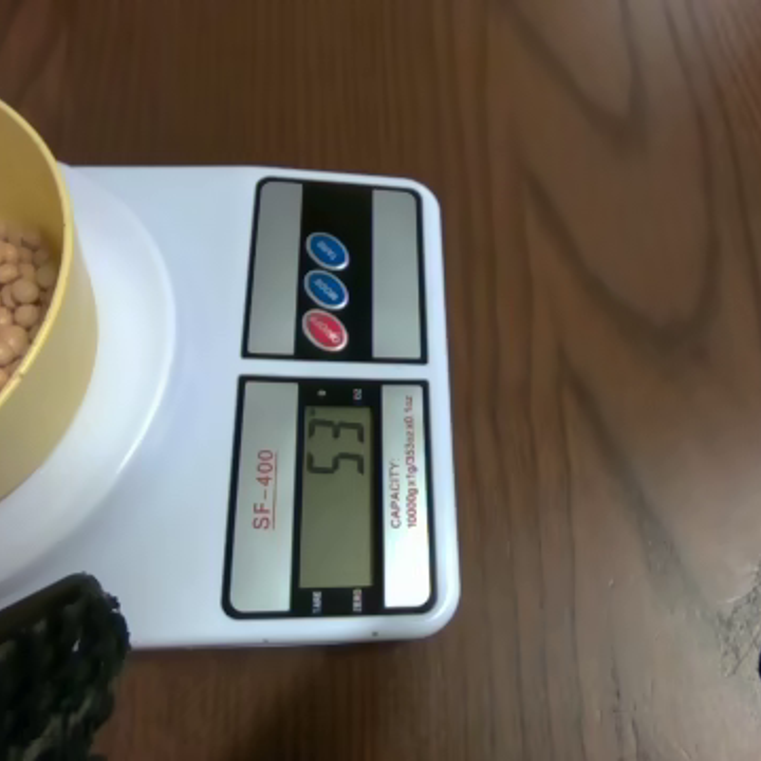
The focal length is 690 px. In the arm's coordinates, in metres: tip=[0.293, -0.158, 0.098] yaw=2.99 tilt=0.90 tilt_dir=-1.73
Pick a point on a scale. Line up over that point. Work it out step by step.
Scale: at (242, 487)
Where the gripper would land: (439, 666)
Error right in the picture ≈ -0.054 m
Error up in the picture ≈ 0.044 m
Picture right, in the arm's axes = (cos(yaw), sin(yaw)) = (cos(2.99), sin(2.99)) = (-0.989, 0.151)
Picture up, in the arm's axes = (-sin(yaw), cos(yaw)) = (-0.151, -0.989)
Move = error right × picture right + error up × picture up = -0.054 × (-0.989, 0.151) + 0.044 × (-0.151, -0.989) = (0.047, -0.052) m
New position = tip + move = (0.293, -0.158) + (0.047, -0.052) = (0.340, -0.210) m
Length of the move = √(0.047² + (-0.052)²) = 0.070 m
Lined up before the move (within 0.02 m)? 0.070 ≥ 0.02, so no
